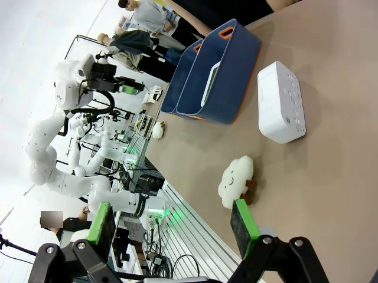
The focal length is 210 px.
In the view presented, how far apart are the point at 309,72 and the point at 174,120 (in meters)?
0.662

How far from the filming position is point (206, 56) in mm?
645

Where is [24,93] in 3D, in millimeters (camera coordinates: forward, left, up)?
(3548, 3566, 1130)

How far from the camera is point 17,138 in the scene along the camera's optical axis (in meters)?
3.720

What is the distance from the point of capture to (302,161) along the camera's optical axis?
1.015 ft

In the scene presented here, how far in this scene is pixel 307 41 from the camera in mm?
354

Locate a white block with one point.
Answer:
(282, 102)

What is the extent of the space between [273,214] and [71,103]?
0.668 m

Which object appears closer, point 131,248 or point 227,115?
point 227,115

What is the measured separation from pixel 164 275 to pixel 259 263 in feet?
3.187

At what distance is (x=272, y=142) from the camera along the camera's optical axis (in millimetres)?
382

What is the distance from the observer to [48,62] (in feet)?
11.937

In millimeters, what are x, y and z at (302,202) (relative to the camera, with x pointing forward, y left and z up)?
(283, -171, -86)

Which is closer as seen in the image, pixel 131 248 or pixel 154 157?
pixel 154 157

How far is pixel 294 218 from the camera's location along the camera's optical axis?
11.26 inches

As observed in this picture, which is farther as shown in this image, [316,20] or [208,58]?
[208,58]

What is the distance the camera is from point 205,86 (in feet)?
2.179

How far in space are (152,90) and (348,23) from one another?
8.154ft
